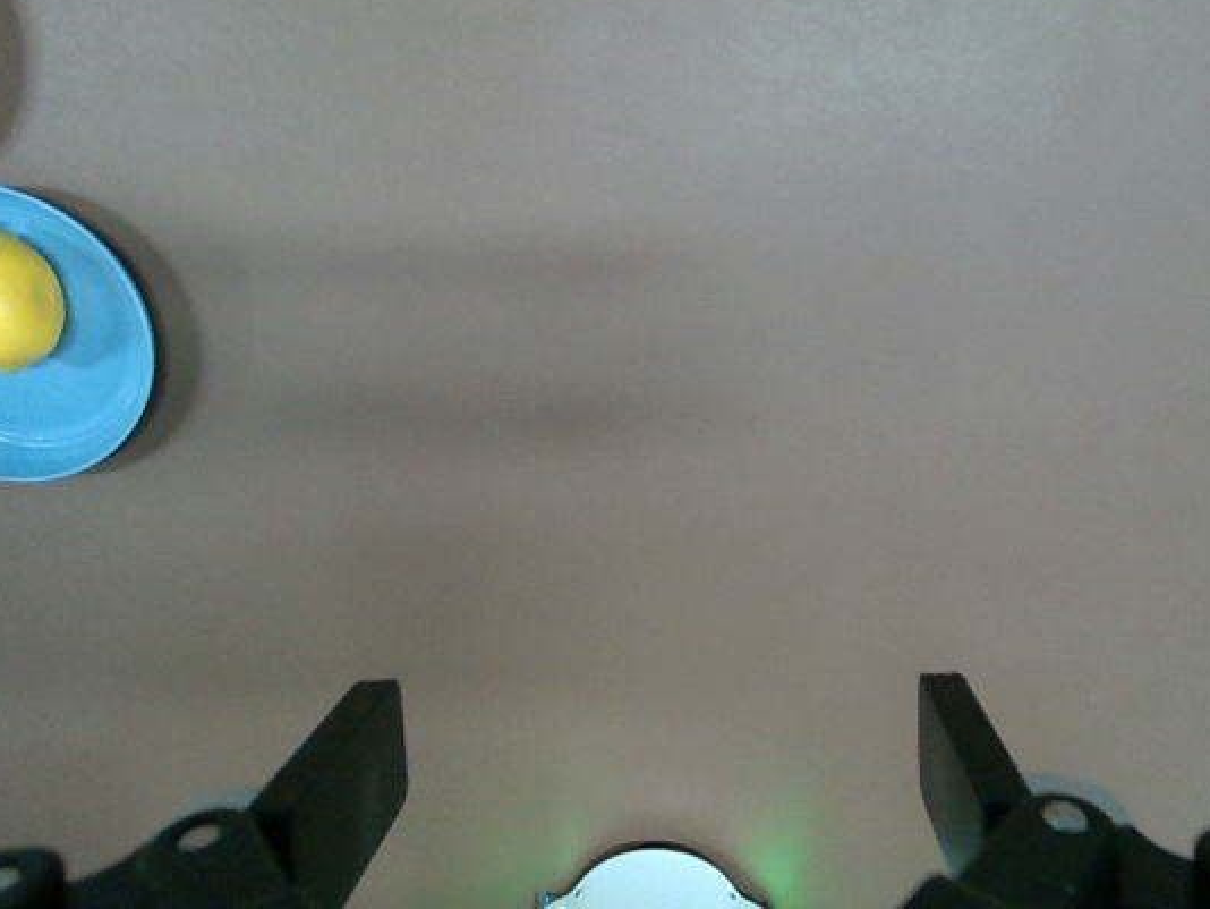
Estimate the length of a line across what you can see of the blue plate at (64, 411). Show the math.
True span: about 16.9 cm
Opposite edges: (73, 218), (73, 472)
Apparent span = 472 - 218 = 254 px
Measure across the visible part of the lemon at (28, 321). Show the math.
True span: about 7.5 cm
Opposite edges: (28, 245), (28, 366)
Apparent span = 366 - 245 = 121 px
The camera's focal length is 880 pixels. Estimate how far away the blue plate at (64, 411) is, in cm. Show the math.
Distance = focal length * true span / apparent span = 880 * 16.9 / 254 = 58.6 cm
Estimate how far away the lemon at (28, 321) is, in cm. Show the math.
Distance = focal length * true span / apparent span = 880 * 7.5 / 121 = 54.5 cm
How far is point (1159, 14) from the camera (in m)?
0.537
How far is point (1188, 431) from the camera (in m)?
0.607
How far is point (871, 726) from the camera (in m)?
0.664
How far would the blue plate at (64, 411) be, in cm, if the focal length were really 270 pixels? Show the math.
Distance = focal length * true span / apparent span = 270 * 16.9 / 254 = 18.0 cm
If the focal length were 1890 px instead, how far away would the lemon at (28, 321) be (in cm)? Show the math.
Distance = focal length * true span / apparent span = 1890 * 7.5 / 121 = 117.1 cm
